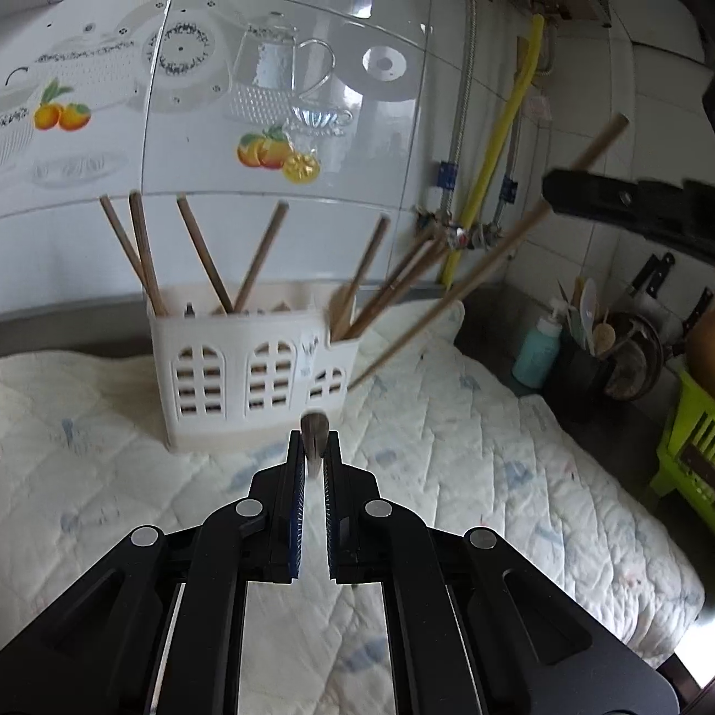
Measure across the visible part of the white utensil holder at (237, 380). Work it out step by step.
Actual size ≈ 14.3 cm
Opposite edges: (252, 298), (259, 445)
Apparent size = sqrt((259 - 252)^2 + (445 - 298)^2) = 147 px
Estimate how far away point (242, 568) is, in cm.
6.1
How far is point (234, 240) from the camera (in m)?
0.360
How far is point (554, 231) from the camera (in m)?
0.496
